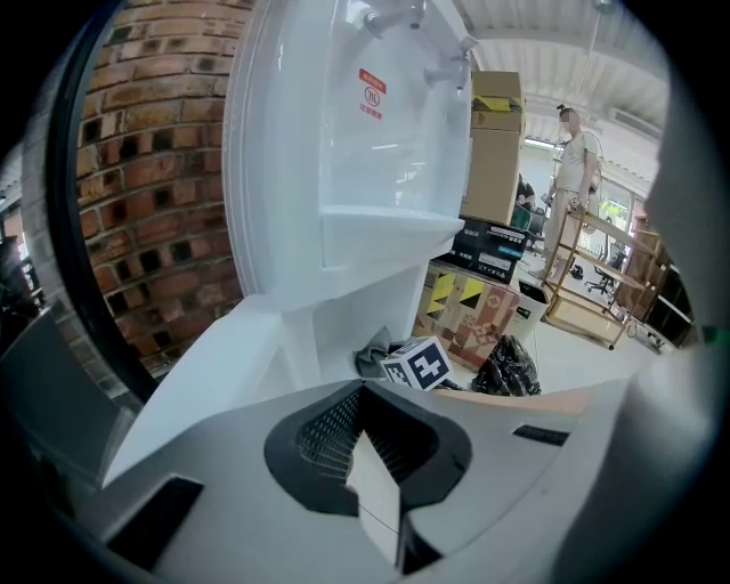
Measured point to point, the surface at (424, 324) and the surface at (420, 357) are 36.8 centimeters apart.
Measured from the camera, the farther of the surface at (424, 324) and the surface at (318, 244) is the surface at (424, 324).
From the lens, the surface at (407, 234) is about 10.9 centimeters away.
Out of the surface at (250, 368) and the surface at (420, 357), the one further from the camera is the surface at (420, 357).
